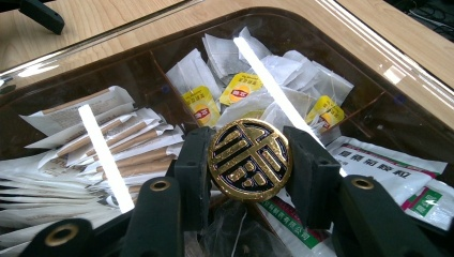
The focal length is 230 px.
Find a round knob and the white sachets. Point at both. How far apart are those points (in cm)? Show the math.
Round knob: pixel (250, 160), depth ≈ 9.0 cm
White sachets: pixel (393, 165), depth ≈ 14.7 cm
Offset in the image plane ≈ 9.8 cm
Depth offset = 14.7 - 9.0 = 5.7 cm
Distance = sqrt(offset in the image plane^2 + depth offset^2) = sqrt(9.8^2 + 5.7^2) = 11.3 cm
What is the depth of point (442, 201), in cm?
13.7
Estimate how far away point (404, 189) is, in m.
0.14
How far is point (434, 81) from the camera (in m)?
0.25
